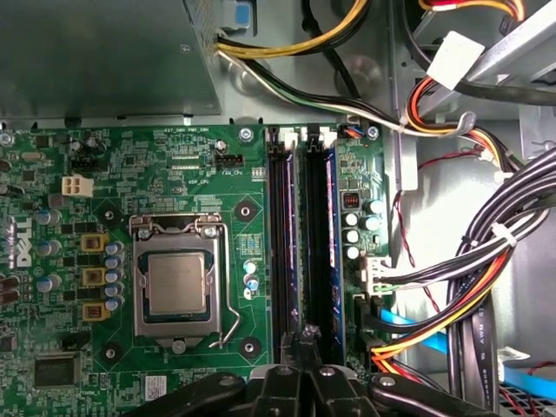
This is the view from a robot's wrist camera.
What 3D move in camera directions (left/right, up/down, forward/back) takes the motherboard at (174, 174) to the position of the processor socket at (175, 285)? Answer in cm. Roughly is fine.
right: 0; down: 6; back: 1
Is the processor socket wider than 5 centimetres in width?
no
